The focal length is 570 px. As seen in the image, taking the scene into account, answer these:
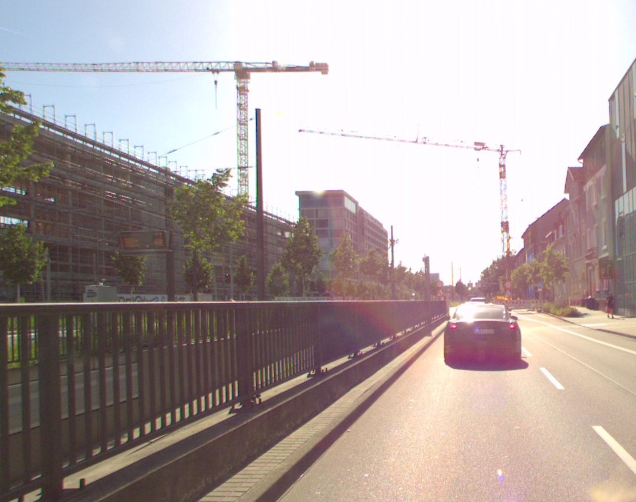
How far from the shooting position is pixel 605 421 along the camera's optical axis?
626 centimetres

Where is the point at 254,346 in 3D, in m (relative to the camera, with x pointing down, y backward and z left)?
(0.93, -5.89, 0.57)

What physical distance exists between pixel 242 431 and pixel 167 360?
1.06 m

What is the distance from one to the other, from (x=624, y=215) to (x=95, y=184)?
202ft

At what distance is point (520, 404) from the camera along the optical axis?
796cm

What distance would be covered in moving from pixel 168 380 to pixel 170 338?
0.31 meters

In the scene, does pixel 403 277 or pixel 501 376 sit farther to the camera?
pixel 403 277

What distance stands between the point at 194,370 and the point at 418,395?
499cm

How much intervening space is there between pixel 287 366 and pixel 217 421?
178cm

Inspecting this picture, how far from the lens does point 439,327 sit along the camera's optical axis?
2717 centimetres

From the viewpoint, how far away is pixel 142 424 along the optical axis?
13.3 feet

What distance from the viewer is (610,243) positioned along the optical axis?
42.3 m

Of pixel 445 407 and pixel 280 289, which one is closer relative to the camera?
pixel 445 407

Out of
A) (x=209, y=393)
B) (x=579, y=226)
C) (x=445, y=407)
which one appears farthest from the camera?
(x=579, y=226)

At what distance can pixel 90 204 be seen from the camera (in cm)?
7876

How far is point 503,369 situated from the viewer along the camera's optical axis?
463 inches

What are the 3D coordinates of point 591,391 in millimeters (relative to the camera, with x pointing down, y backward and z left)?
(2252, -8437, -4397)

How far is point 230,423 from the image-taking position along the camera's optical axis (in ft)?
16.4

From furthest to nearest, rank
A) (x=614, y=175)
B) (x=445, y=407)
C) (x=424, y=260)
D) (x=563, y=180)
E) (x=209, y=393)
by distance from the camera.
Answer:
(x=563, y=180), (x=614, y=175), (x=424, y=260), (x=445, y=407), (x=209, y=393)

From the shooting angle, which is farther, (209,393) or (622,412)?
(622,412)

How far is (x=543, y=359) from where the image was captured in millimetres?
13474

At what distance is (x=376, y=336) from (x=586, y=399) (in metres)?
5.35

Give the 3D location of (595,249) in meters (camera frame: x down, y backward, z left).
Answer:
(-0.32, -47.34, -24.70)
